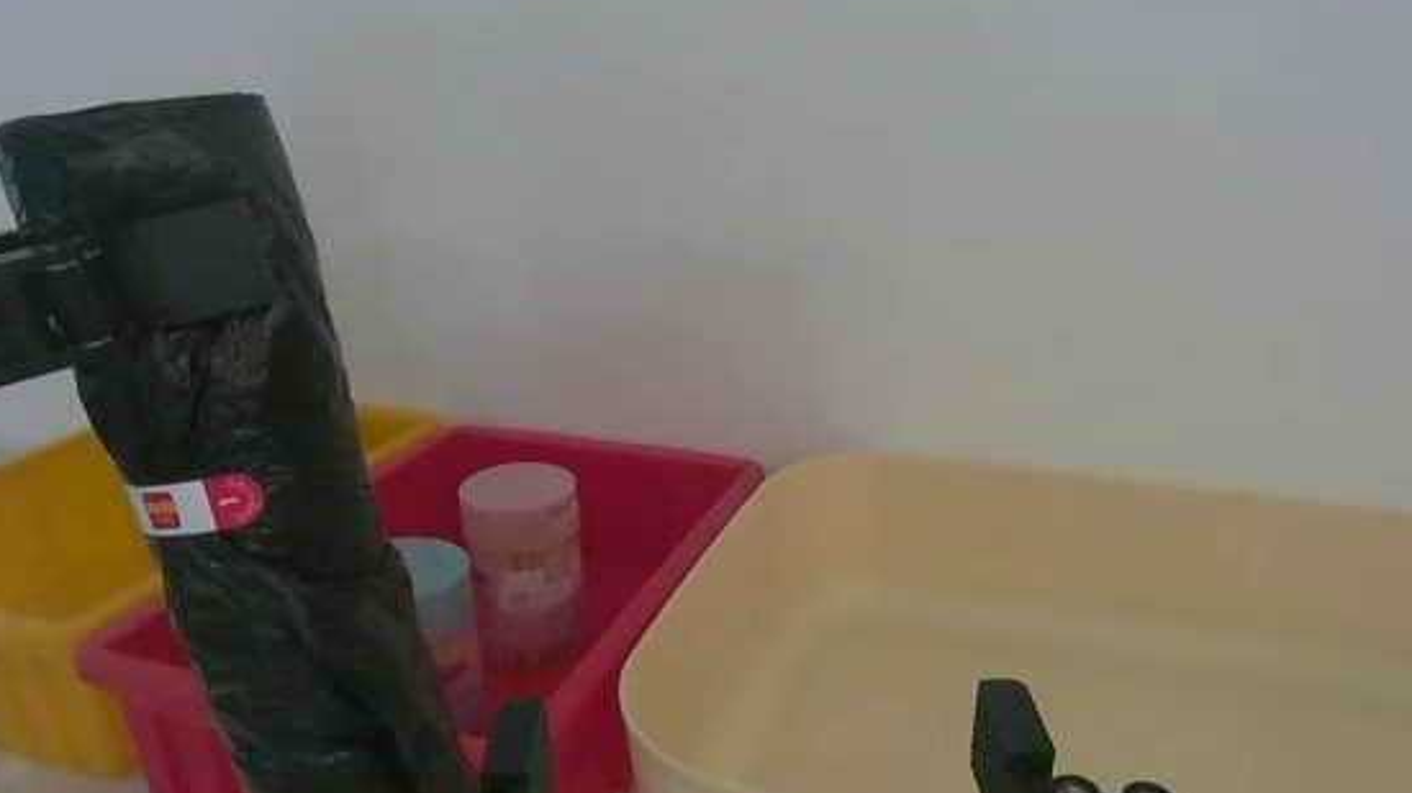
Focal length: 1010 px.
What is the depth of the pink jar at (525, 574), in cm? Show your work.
Actual span ≈ 8.6 cm
Edges: (515, 466), (535, 665)
Apparent span = √((535 - 515)² + (665 - 466)²) = 200 px
Distance from the camera = focal length · actual span / apparent span = 1010 · 8.6 / 200 = 43.4 cm
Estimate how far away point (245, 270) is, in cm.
17.3
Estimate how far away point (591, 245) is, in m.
0.488
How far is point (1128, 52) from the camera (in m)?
0.387
